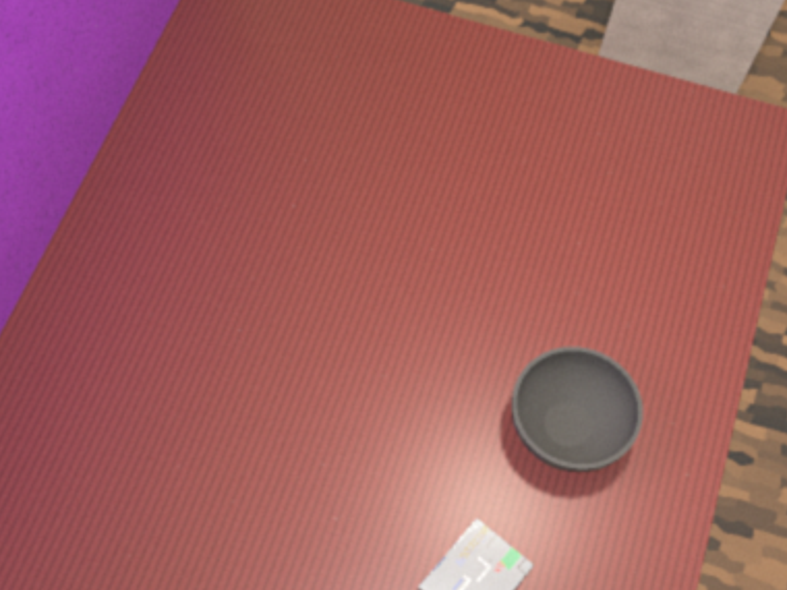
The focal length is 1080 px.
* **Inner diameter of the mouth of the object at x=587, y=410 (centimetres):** 13.1
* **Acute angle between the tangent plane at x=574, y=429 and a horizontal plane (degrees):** 0
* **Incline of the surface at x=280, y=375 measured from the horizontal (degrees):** 0
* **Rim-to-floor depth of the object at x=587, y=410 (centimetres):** 5.6
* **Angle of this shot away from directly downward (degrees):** 27
